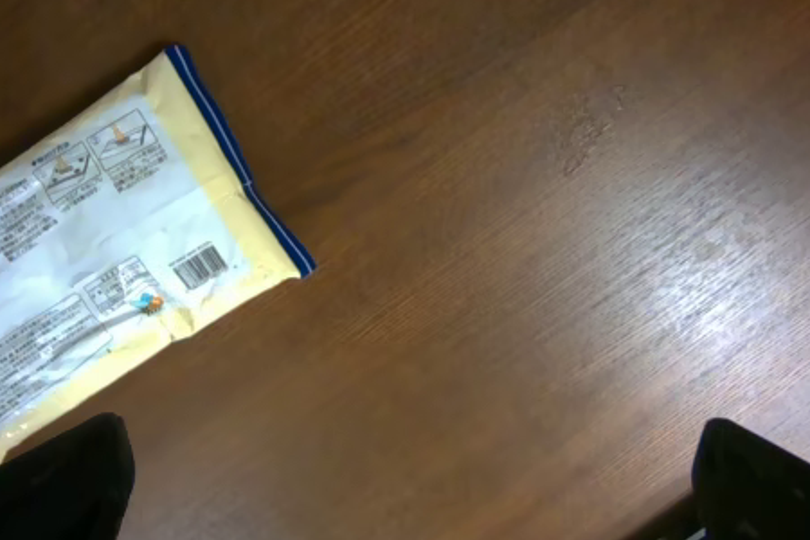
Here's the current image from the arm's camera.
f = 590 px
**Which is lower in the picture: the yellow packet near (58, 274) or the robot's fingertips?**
the robot's fingertips

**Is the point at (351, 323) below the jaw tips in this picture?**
no

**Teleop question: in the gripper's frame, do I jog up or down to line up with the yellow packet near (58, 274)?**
down

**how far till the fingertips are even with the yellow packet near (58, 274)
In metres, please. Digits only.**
0.191

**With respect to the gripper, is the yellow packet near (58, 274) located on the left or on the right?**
left

